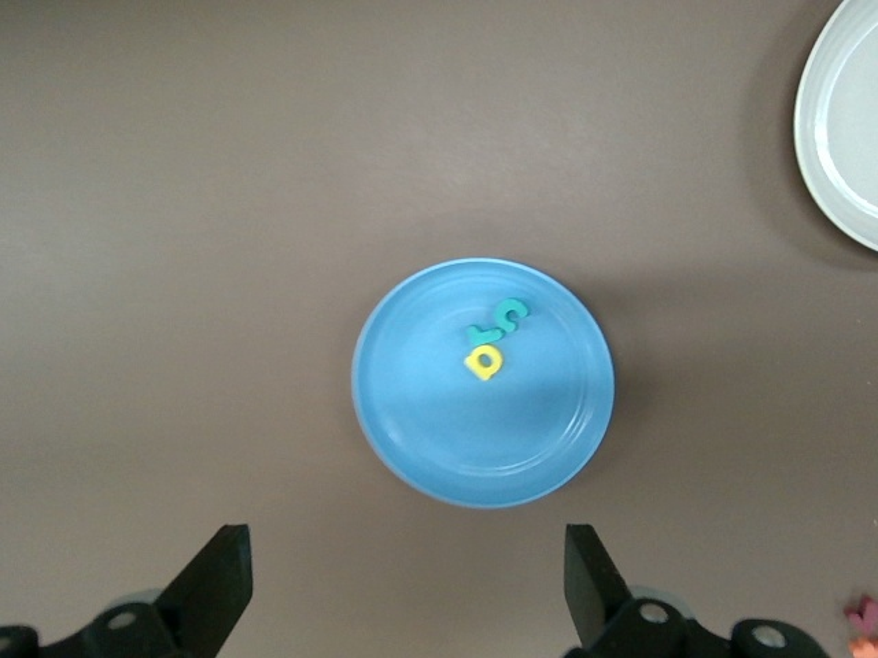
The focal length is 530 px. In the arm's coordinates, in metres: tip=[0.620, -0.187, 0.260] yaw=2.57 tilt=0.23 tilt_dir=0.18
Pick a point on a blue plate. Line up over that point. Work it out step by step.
Blue plate: pixel (476, 442)
Spot straight below the gripper: (484, 337)
Offset right in the picture ≈ -0.006 m
Offset up in the picture ≈ -0.085 m
Picture right, in the arm's axes = (cos(yaw), sin(yaw)) = (cos(2.57), sin(2.57)) = (-0.841, 0.541)
Picture up, in the arm's axes = (-sin(yaw), cos(yaw)) = (-0.541, -0.841)
Move = offset right × picture right + offset up × picture up = -0.006 × (-0.841, 0.541) + (-0.085) × (-0.541, -0.841) = (0.051, 0.068) m
Target = tip + move = (0.620, -0.187) + (0.051, 0.068) = (0.671, -0.119) m
Distance to move = √(0.051² + 0.068²) = 0.085 m
Already lined up (within 0.02 m)? 0.085 ≥ 0.02, so no
